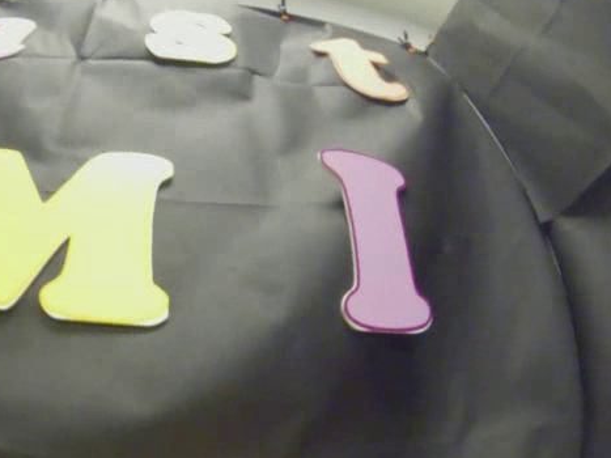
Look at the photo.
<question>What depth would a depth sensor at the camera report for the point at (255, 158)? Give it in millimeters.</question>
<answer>Depth: 642 mm.</answer>
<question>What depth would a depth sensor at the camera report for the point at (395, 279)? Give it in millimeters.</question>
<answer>Depth: 571 mm.</answer>
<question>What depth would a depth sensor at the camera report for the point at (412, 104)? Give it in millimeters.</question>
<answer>Depth: 905 mm.</answer>
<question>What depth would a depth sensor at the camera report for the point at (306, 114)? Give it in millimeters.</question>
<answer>Depth: 765 mm.</answer>
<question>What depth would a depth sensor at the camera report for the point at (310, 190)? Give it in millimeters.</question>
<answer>Depth: 620 mm.</answer>
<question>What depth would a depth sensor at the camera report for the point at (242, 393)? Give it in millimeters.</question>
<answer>Depth: 413 mm.</answer>
